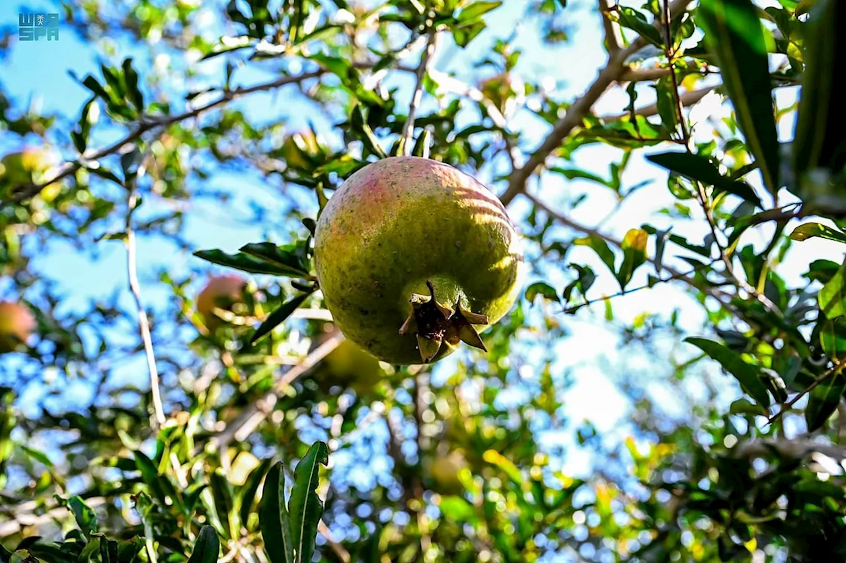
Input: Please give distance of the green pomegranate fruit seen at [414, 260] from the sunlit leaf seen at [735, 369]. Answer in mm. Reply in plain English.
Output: Straight-line distance, the green pomegranate fruit seen at [414, 260] to the sunlit leaf seen at [735, 369]: 154 mm.
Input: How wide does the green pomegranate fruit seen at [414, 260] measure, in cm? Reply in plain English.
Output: The breadth of the green pomegranate fruit seen at [414, 260] is about 8.6 cm.
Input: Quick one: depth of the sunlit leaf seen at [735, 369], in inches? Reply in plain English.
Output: The range from the camera to the sunlit leaf seen at [735, 369] is 14.1 in.
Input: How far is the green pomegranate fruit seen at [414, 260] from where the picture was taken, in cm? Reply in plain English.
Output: Looking through the camera, the green pomegranate fruit seen at [414, 260] is about 33.1 cm away.
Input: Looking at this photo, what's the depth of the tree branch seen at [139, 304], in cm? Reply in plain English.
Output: The distance from the camera to the tree branch seen at [139, 304] is 50.9 cm.
